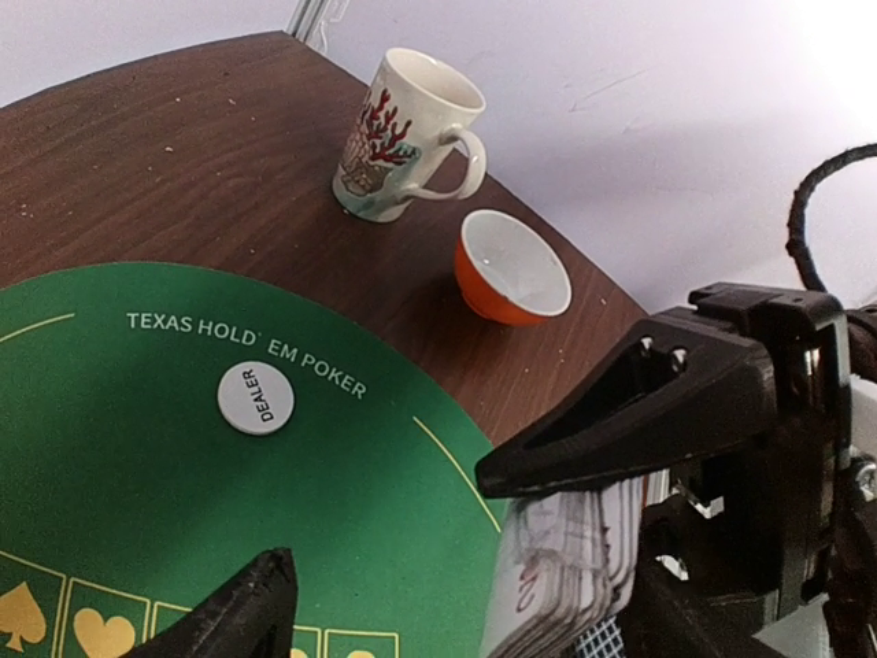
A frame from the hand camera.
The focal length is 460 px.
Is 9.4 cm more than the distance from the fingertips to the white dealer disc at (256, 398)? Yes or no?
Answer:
no
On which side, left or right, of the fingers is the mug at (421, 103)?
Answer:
left
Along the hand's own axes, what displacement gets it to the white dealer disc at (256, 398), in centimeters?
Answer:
left: 11.9 cm, down: 5.1 cm and forward: 15.4 cm
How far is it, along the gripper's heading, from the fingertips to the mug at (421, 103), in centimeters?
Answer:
about 28.7 cm
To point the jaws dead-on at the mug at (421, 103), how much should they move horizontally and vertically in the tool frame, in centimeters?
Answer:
left: 2.8 cm and up: 11.6 cm
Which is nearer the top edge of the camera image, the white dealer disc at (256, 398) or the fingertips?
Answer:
the white dealer disc at (256, 398)
